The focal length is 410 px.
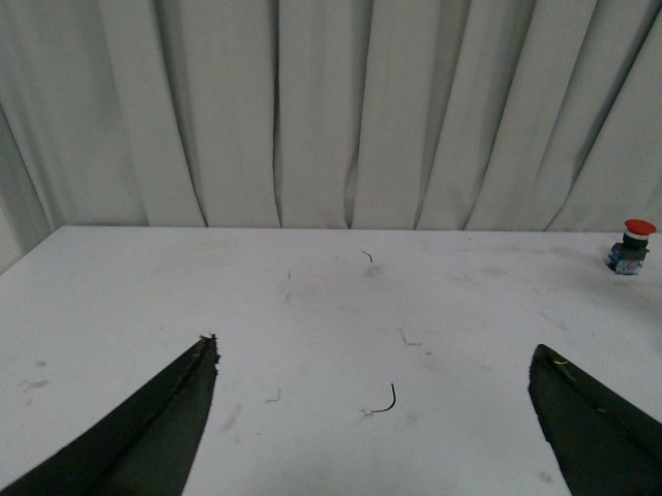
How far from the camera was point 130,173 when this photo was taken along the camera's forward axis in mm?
626

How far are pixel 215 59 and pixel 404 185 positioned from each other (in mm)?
321

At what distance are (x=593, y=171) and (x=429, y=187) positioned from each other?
9.85 inches

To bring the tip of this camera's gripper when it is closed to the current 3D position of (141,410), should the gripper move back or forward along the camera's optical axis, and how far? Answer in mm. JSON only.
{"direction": "back", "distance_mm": 30}

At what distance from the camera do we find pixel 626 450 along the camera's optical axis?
0.071 metres

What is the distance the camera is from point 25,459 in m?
0.339

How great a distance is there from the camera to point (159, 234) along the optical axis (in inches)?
26.33

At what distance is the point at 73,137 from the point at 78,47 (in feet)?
0.417

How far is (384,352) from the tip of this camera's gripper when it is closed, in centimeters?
37.0

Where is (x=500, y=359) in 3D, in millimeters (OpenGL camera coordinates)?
(186, -116, -452)

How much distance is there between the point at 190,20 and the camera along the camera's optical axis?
19.88 inches

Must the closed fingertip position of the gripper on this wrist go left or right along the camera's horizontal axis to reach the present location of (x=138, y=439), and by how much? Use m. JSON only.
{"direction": "left", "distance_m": 0.040}

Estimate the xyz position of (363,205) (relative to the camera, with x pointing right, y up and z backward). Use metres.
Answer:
(0.052, 0.079, -0.665)

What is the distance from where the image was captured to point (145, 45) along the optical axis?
509 mm

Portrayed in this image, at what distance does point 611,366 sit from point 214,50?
60.1 cm

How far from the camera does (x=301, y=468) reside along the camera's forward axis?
33.8 cm

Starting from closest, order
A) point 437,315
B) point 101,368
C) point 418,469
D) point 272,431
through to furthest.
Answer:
point 418,469, point 272,431, point 101,368, point 437,315

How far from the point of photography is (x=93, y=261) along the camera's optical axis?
599 millimetres

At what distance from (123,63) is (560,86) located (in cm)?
56.8

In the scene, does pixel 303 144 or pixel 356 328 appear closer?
pixel 356 328

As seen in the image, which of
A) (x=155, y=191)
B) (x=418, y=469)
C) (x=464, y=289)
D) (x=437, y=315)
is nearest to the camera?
(x=418, y=469)

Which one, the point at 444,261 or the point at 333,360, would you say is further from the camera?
the point at 444,261

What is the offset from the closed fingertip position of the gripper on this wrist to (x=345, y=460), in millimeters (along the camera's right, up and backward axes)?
(3, -153, -244)

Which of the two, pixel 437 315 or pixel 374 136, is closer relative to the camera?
pixel 437 315

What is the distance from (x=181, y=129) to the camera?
593mm

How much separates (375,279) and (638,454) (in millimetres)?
509

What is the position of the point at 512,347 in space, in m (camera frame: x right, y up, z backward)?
(0.207, -0.107, -0.469)
